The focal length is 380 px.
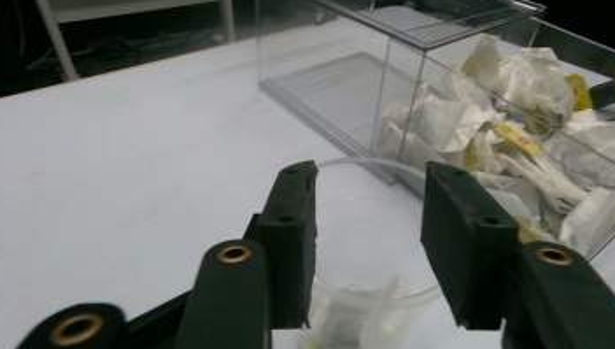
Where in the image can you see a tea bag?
(347, 328)

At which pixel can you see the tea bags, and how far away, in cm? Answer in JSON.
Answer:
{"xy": [521, 137], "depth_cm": 23.3}

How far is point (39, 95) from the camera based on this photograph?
1.207 ft

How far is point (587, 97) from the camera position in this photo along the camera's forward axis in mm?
276

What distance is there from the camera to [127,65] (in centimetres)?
181.3

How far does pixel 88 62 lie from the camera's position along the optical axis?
1819mm

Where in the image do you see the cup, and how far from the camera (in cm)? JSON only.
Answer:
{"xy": [374, 311], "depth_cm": 10.1}

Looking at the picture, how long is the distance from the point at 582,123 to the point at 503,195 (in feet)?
0.307

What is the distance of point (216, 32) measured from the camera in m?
2.150

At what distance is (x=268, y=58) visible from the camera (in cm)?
35.8

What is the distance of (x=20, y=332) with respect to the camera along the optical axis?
19.9 centimetres

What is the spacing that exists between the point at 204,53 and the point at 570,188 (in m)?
0.393

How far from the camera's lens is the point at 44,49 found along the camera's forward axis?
5.637 feet

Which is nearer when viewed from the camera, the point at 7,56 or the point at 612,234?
the point at 612,234

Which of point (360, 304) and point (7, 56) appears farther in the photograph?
point (7, 56)

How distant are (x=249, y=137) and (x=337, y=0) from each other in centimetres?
18.1

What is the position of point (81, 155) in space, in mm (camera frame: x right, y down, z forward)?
(-173, -15, 304)

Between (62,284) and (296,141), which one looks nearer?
(62,284)

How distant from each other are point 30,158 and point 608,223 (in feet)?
1.266

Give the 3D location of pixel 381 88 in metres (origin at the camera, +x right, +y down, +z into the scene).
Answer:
(0.051, -0.059, 0.259)
